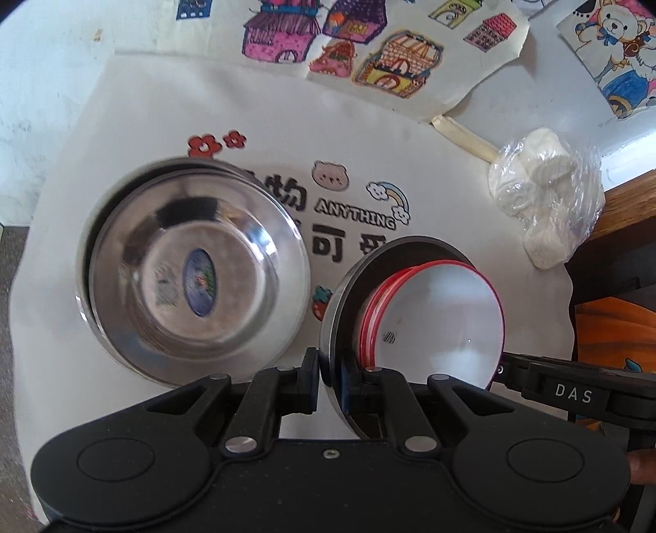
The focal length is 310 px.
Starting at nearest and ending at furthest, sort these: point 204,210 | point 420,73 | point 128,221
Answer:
point 128,221 → point 204,210 → point 420,73

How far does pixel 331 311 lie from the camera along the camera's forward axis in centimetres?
14.2

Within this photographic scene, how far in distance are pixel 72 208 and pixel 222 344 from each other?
0.173 meters

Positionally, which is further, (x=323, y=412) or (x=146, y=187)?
(x=323, y=412)

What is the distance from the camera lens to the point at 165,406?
0.237 feet

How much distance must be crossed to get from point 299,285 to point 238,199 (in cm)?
8.1

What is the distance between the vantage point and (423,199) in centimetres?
33.0

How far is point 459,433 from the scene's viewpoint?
66 mm

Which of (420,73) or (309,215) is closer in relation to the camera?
(309,215)

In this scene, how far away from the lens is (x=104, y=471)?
0.132ft

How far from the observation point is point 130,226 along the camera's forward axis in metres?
0.181

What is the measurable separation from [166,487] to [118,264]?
7.21 inches

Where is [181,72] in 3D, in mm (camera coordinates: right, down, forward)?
(-158, -222, 238)

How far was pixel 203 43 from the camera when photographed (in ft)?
0.765

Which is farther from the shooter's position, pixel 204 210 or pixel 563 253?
pixel 563 253

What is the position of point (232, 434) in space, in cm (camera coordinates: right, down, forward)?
(-2.3, 3.5, 6.2)

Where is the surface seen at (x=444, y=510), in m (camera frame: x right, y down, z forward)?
(0.020, 0.039, 0.040)

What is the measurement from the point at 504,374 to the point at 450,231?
0.634ft

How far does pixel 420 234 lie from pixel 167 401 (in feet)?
0.963

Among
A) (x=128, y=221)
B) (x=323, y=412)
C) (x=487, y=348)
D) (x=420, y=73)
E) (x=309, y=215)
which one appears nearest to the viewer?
(x=487, y=348)

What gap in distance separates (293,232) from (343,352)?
11.2 cm

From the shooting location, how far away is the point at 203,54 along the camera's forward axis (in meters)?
0.247

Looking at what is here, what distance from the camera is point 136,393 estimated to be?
0.178m
